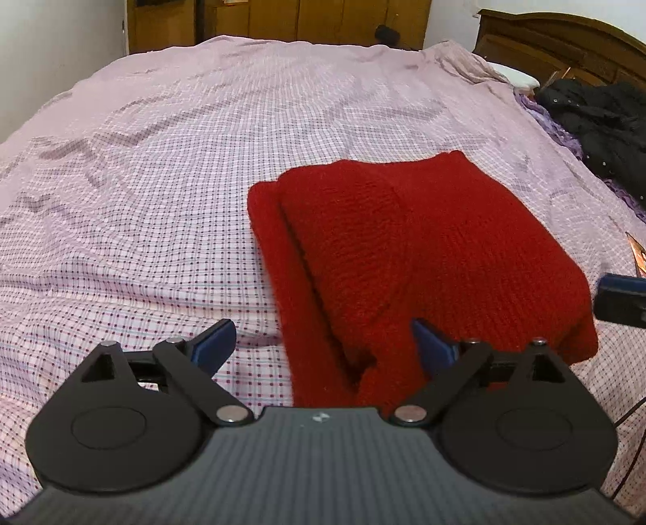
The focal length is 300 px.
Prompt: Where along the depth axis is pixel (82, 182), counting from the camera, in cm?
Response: I'd estimate 30.6 cm.

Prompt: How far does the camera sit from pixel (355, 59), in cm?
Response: It's 94.6 cm away.

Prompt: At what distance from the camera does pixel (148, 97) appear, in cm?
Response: Close to 51.7 cm.

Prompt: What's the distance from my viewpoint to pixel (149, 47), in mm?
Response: Close to 2303 mm.

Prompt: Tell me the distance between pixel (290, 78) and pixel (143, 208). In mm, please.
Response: Around 555 mm, point to point.

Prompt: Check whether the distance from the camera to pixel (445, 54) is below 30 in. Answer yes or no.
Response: no

